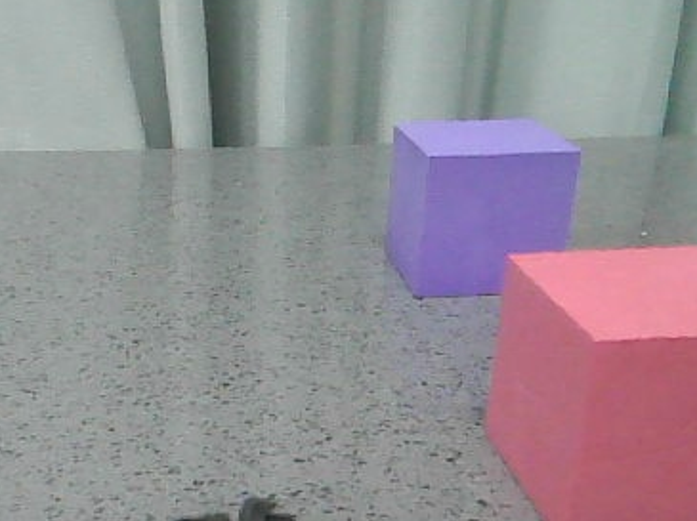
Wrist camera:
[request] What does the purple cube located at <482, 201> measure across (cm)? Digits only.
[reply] 8.0
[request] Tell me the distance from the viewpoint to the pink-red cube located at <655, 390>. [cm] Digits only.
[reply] 22.2
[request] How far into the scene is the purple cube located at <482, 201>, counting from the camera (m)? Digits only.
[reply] 0.372
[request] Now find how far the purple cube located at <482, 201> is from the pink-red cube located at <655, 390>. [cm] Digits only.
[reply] 16.5
